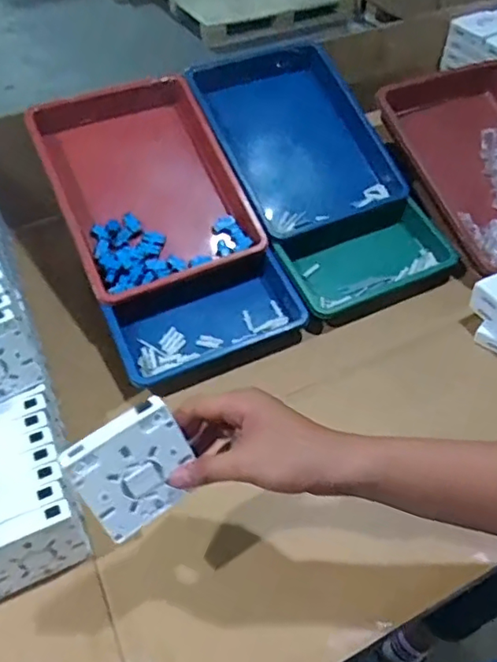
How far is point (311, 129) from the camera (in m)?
0.805
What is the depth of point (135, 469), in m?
0.425
